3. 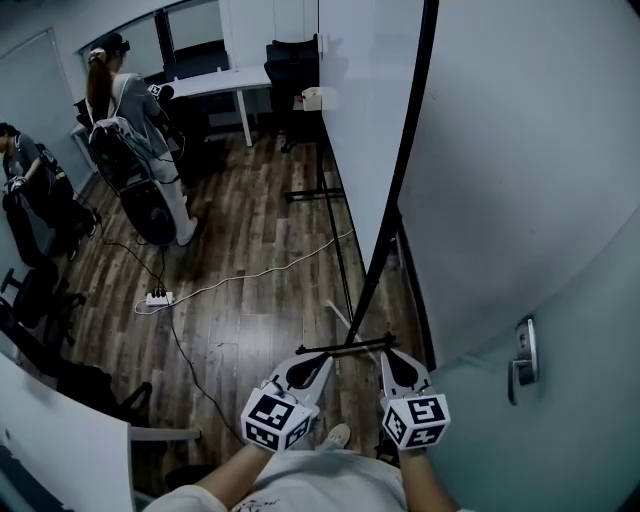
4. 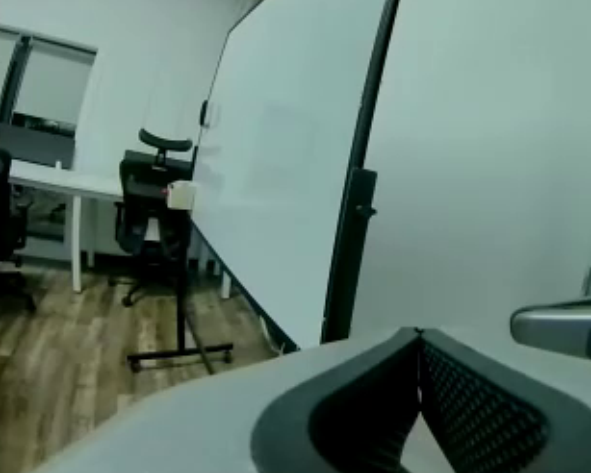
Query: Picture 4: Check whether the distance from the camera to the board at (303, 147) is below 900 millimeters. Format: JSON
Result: {"result": true}
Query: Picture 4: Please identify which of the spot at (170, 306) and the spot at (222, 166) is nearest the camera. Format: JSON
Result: {"result": "spot at (222, 166)"}
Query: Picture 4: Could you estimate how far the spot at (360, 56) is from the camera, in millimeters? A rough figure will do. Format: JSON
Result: {"result_mm": 417}
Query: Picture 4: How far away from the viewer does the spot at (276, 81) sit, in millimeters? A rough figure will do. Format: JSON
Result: {"result_mm": 704}
